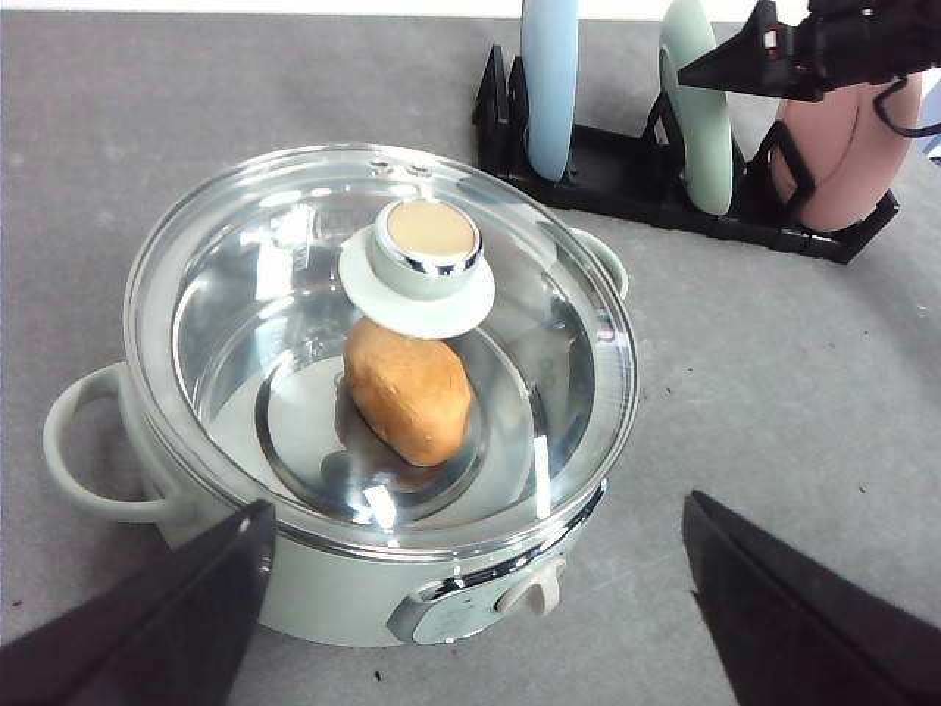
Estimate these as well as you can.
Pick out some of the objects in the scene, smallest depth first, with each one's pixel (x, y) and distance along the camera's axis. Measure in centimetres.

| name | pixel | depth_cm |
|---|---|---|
| brown potato | [415, 394] | 34.7 |
| white electric cooking pot | [230, 391] | 36.8 |
| blue plate | [549, 43] | 49.2 |
| green plate | [702, 115] | 57.7 |
| pink plate | [852, 156] | 60.7 |

